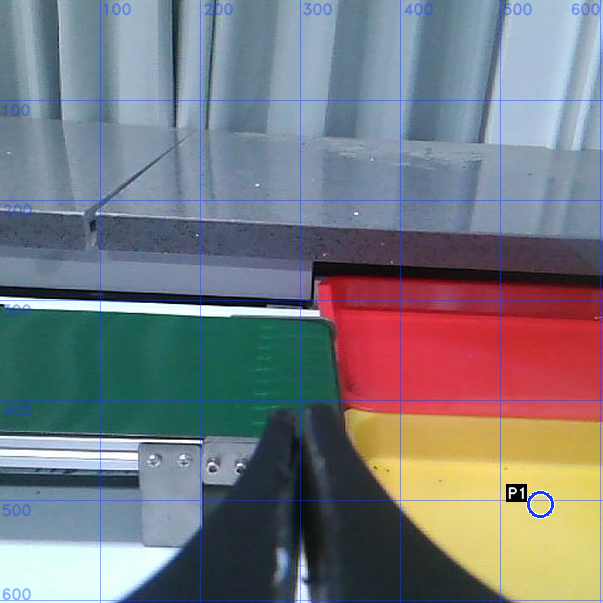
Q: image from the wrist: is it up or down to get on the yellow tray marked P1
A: It has to go down to point at the yellow tray marked P1.
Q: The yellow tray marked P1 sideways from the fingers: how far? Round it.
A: 0.15 metres to the right, more or less.
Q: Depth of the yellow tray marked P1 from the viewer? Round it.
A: Its depth is about 0.39 metres.
